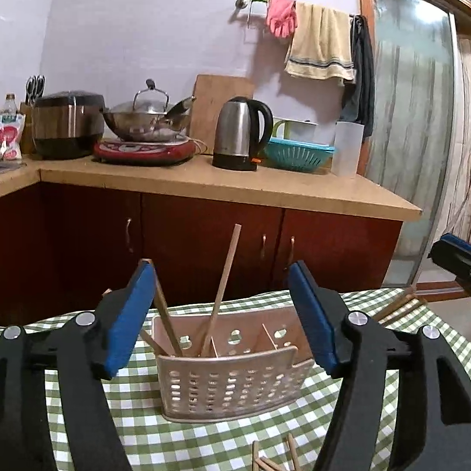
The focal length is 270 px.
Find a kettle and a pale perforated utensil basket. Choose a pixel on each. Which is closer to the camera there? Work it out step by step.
Kettle: at (238, 148), depth ≈ 82.2 cm
Pale perforated utensil basket: at (262, 362), depth ≈ 22.0 cm
Compare the depths: 22.0 < 82.2
Closer to the camera: pale perforated utensil basket
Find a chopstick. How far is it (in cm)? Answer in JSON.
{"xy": [238, 228], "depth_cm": 27.1}
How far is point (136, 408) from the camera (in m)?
0.253
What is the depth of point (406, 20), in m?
1.097
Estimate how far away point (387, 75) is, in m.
1.240
